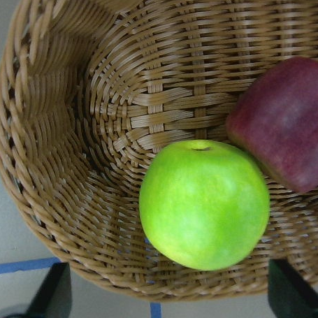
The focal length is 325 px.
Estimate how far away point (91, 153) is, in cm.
24.3
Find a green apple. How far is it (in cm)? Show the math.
Pixel: (205, 205)
Opposite edges: (142, 184), (266, 225)
Apparent size = sqrt((266 - 142)^2 + (225 - 184)^2) = 131 px
True size: about 7.8 cm
Distance from the camera = focal length * true size / apparent size = 325 * 7.8 / 131 = 19.4 cm
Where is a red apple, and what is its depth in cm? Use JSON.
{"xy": [299, 122], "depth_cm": 17.7}
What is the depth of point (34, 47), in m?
0.160
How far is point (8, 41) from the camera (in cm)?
16.0
